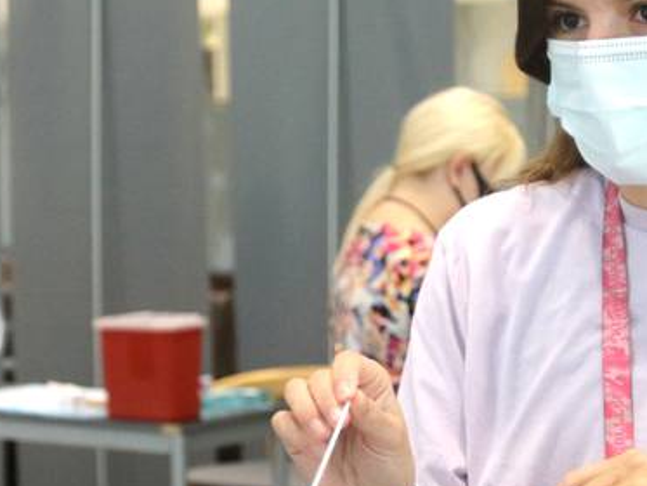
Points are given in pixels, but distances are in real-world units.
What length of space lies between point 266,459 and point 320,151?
1.14 metres

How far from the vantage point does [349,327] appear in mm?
3839

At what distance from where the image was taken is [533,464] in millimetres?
1579

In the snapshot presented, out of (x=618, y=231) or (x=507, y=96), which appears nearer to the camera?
(x=618, y=231)

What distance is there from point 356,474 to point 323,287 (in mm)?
4711

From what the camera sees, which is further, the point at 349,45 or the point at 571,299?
the point at 349,45

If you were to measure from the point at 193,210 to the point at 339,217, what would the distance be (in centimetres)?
65

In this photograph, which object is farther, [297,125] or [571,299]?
[297,125]

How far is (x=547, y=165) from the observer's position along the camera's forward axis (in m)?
1.76

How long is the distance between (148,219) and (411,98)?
1206 mm

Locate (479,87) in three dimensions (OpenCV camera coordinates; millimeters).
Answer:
(542, -539, 6282)

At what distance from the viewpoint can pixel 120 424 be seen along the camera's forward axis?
5304mm

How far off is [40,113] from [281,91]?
3.68 feet

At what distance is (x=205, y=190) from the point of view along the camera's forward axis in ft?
21.6

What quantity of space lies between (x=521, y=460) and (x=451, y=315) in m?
0.17

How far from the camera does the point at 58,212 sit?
692 cm

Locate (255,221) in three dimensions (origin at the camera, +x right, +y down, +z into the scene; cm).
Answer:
(-24, -8, 642)

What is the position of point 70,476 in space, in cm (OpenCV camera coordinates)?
(-99, 91, 697)

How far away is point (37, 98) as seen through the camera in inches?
275

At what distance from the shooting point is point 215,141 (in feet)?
22.4

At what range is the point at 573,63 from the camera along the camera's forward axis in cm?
166
